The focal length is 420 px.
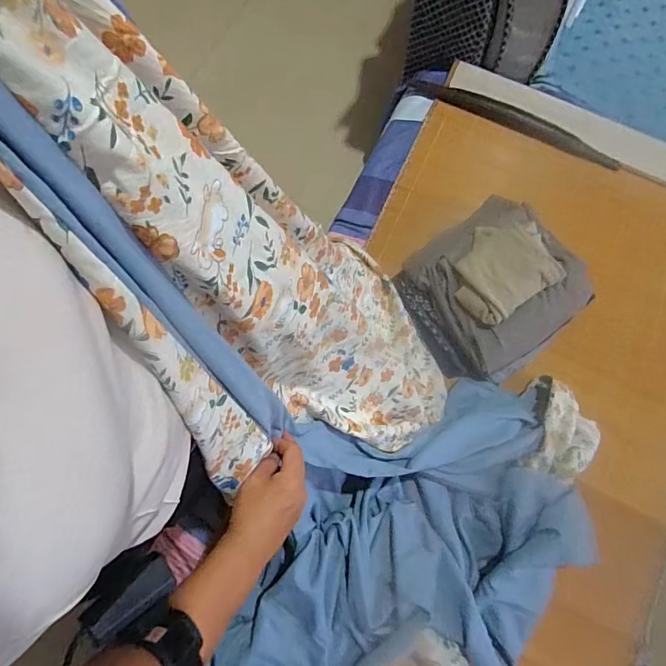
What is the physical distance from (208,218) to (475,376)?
2.239ft

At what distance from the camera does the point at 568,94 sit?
42.98 inches

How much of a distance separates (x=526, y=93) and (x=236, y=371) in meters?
1.070

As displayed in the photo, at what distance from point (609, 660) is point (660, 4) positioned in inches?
62.11

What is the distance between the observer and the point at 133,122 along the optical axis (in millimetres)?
214

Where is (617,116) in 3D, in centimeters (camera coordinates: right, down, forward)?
(73.4, -55.8, 107.4)

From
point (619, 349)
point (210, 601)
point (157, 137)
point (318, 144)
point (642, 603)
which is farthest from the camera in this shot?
point (318, 144)

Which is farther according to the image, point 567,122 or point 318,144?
point 318,144

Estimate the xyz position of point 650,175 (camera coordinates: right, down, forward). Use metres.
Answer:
(0.734, -0.365, 0.963)

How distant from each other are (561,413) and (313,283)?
23.71 inches

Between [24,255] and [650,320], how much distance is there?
1080 millimetres

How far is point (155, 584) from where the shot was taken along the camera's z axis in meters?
0.355

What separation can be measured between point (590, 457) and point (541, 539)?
182 millimetres

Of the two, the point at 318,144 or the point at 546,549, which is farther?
the point at 318,144

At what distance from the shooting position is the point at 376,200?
97.0cm

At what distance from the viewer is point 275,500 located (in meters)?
0.455

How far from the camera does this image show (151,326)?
26.1 centimetres

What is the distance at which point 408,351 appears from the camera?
32.82 inches

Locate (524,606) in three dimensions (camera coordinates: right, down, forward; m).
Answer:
(0.320, 0.457, 0.696)

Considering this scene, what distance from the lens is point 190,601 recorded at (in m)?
0.375

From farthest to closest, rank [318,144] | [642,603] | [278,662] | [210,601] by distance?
[318,144] > [642,603] > [278,662] > [210,601]

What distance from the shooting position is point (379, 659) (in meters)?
0.682
